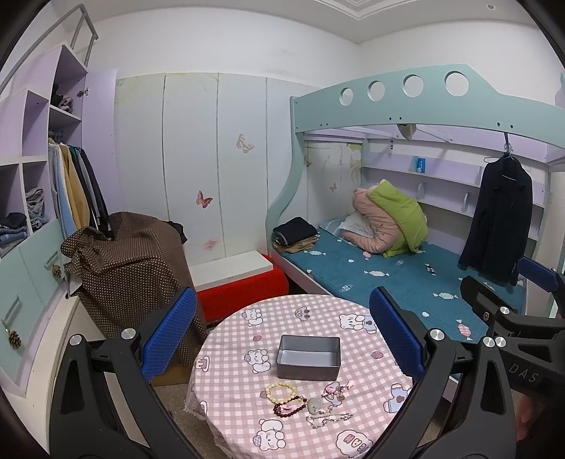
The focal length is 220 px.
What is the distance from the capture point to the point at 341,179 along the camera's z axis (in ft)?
6.894

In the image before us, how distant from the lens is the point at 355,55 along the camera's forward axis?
69.92 inches

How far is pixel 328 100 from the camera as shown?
1.246 metres

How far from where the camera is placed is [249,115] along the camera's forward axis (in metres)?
1.481

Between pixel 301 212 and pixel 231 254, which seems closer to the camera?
pixel 231 254

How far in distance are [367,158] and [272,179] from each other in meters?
1.132

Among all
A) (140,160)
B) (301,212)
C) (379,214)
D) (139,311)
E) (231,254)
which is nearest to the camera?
(139,311)

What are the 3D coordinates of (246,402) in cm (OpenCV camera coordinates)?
(-8.0, 38.6, 35.8)

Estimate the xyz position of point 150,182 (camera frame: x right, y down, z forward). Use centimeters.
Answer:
(-91.0, -30.8, 126.6)

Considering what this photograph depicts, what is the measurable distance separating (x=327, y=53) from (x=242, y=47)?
90.3cm

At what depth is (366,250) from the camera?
5.330 ft

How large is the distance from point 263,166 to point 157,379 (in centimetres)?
167.3

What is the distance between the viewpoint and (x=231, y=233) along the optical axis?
168.2cm

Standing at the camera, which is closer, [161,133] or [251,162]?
[161,133]

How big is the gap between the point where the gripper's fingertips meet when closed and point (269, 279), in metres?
1.449

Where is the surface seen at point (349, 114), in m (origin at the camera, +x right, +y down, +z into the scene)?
(0.399, -0.678, 1.134)

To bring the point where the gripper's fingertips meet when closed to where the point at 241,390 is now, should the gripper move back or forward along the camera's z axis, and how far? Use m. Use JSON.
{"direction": "forward", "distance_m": 0.259}

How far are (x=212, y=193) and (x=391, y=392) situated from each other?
1542 mm

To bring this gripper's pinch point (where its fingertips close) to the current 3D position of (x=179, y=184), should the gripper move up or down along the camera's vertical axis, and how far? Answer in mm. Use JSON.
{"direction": "up", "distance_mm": 335}

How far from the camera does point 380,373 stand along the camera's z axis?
15.83 inches

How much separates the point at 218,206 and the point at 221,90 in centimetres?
88.0

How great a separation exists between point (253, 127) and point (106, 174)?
1.120 meters

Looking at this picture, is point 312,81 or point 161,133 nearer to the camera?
point 161,133

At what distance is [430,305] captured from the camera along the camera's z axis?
942 millimetres

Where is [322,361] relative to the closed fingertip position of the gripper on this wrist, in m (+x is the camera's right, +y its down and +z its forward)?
(0.101, 0.305, 0.335)

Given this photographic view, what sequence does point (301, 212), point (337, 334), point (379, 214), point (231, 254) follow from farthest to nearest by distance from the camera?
point (301, 212)
point (231, 254)
point (379, 214)
point (337, 334)

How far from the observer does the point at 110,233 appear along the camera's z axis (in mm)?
1071
